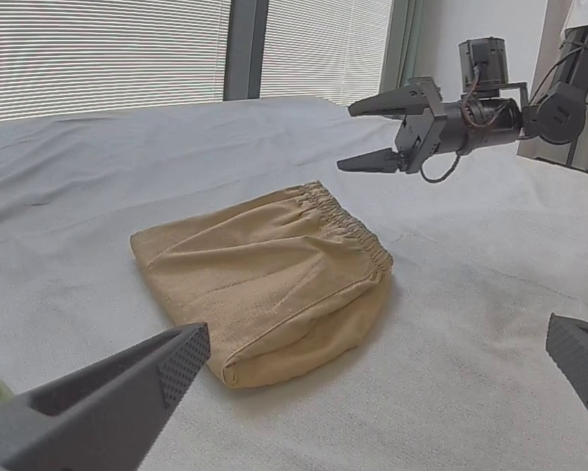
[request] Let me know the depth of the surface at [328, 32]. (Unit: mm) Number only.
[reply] 1621
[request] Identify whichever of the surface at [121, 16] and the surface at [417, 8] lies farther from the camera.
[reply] surface at [417, 8]
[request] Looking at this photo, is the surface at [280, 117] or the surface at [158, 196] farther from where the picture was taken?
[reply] surface at [280, 117]
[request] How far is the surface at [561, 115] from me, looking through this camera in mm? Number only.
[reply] 288
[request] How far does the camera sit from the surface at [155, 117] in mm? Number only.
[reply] 1028
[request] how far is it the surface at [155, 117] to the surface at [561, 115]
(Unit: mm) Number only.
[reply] 1036
